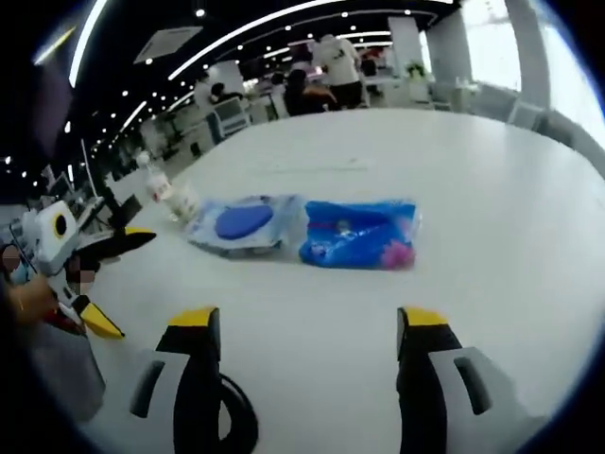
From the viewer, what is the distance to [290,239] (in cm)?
22.5

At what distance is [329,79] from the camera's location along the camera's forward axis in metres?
2.004

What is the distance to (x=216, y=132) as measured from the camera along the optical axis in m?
2.901

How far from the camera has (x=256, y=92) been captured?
111.37 inches

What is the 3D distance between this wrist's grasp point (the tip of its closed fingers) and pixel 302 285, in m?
0.079

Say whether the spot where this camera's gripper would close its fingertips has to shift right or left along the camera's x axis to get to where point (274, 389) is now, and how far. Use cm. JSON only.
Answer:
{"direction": "left", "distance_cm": 3.8}

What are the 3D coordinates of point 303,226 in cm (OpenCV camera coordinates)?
(-0.3, 0.4, 23.2)

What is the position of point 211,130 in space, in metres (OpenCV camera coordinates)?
(-1.618, -1.589, 2.882)

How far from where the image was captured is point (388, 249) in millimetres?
189

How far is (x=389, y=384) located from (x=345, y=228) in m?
0.171

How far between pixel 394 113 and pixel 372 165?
0.485 meters

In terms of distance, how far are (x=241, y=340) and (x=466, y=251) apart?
26.2 cm

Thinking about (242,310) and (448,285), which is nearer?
(448,285)

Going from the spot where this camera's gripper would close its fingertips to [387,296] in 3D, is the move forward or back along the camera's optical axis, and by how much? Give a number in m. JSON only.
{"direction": "forward", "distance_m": 0.043}

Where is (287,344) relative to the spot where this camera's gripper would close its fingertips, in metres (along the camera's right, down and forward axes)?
(-0.028, 0.054, 0.029)

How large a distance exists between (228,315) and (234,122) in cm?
296.0

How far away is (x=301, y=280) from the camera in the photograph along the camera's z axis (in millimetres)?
209

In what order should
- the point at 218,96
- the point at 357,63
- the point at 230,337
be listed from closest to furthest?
the point at 230,337 → the point at 357,63 → the point at 218,96

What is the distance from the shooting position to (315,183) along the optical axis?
351 millimetres

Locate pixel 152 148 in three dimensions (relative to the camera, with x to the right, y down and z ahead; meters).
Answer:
(-3.475, -1.683, 3.324)

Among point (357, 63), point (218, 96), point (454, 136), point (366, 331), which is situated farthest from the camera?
point (218, 96)

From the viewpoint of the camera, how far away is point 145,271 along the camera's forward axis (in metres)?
0.281

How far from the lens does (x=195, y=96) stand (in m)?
2.561

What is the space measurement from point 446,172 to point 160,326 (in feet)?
1.692

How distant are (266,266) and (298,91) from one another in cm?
241.1
